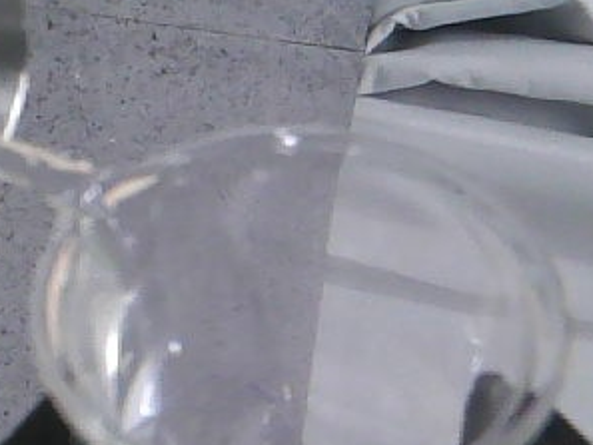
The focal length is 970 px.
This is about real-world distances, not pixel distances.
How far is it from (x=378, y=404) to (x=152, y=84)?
0.979 feet

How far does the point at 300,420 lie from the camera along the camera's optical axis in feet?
0.50

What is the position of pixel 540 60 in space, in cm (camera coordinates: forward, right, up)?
(53.6, 13.4, 8.9)

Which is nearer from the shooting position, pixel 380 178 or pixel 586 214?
pixel 380 178

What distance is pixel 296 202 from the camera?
0.11m

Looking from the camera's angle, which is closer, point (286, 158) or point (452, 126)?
point (286, 158)

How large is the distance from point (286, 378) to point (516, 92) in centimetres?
43.0

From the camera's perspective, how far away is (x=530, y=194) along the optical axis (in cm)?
56.2

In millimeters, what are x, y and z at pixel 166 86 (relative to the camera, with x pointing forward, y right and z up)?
(432, -58, 60)

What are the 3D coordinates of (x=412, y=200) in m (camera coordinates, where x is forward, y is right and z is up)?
(0.104, 0.012, 0.002)

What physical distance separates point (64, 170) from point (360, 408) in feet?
0.19

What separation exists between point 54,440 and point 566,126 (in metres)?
0.49

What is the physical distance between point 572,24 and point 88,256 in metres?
0.47

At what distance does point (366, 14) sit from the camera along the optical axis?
23.33 inches

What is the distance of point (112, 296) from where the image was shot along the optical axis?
0.11 meters

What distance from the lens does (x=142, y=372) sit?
12.4 centimetres

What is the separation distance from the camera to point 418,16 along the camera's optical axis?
57.5 centimetres

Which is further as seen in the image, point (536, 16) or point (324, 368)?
point (536, 16)

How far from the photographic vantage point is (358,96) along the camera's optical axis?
0.61 metres

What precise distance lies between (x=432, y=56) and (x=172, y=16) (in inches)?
7.88

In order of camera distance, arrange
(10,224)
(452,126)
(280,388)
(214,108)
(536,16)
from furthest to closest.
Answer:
1. (452,126)
2. (536,16)
3. (214,108)
4. (10,224)
5. (280,388)

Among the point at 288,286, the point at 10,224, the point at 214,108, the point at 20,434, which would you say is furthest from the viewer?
the point at 214,108

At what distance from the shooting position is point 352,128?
608 mm
